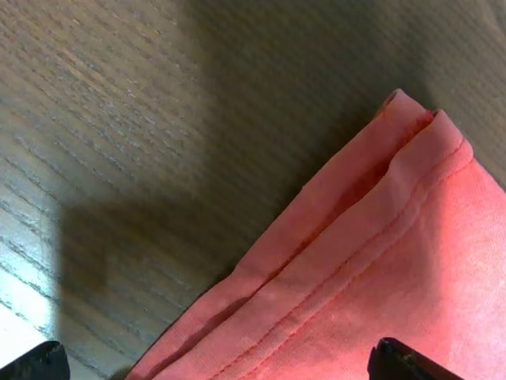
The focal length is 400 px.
The straight-line distance between the gripper tips and the coral-red garment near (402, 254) is 3.4 inches.
